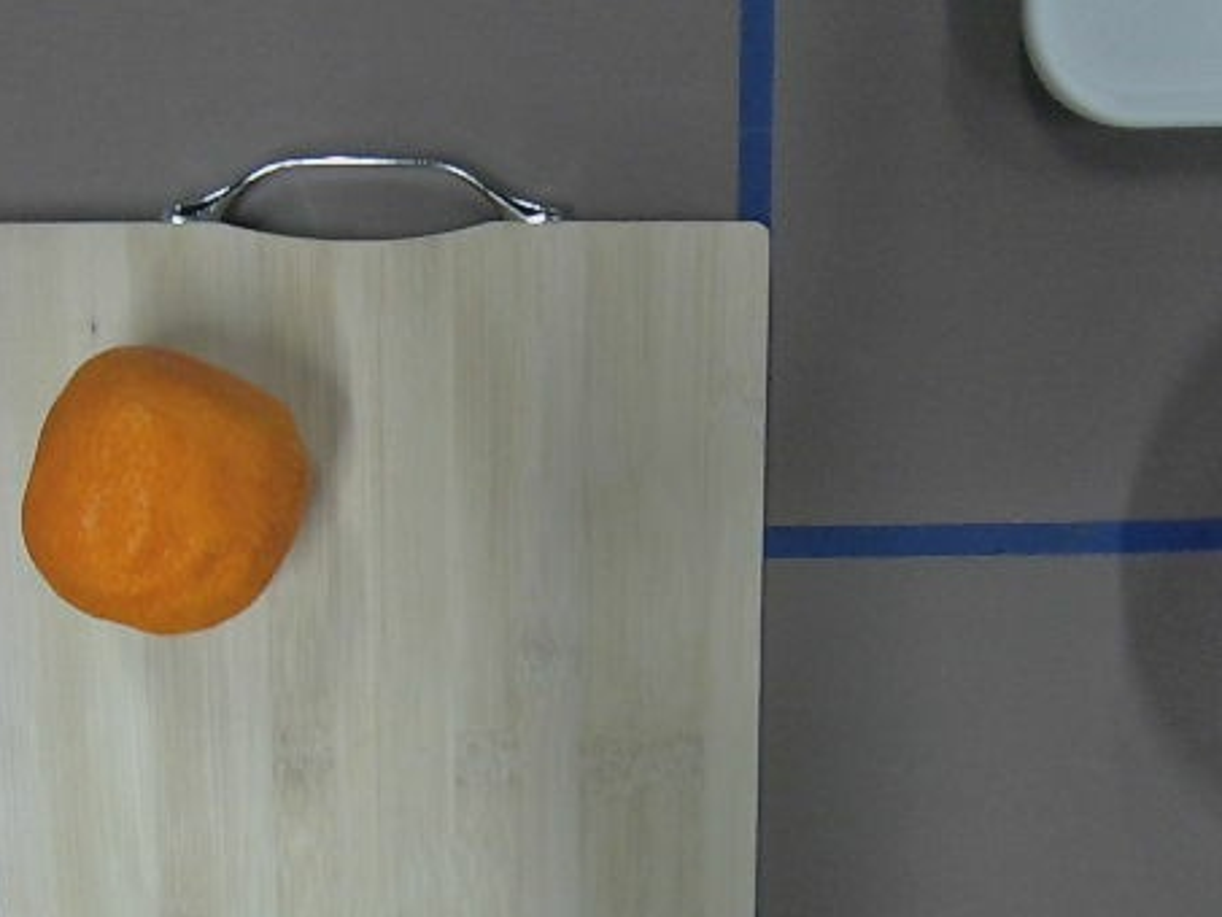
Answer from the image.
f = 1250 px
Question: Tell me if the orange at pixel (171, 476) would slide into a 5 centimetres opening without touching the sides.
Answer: No

